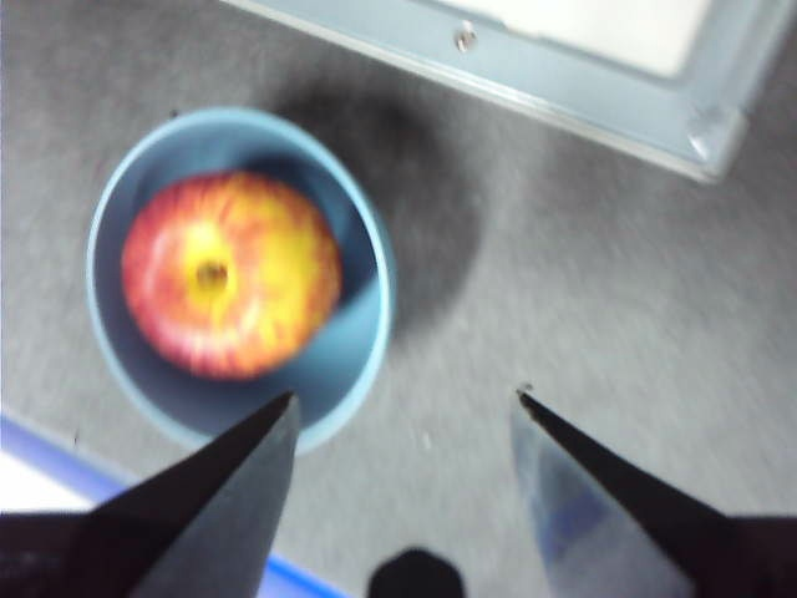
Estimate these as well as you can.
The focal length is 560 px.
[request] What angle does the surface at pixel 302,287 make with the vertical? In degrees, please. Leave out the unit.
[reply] 33
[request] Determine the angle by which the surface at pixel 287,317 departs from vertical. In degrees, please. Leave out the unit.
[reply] 46
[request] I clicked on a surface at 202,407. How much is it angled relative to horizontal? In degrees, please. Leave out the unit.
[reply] 74
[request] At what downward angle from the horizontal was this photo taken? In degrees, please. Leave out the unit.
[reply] 71
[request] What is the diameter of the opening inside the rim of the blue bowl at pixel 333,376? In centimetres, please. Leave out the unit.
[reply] 11.3
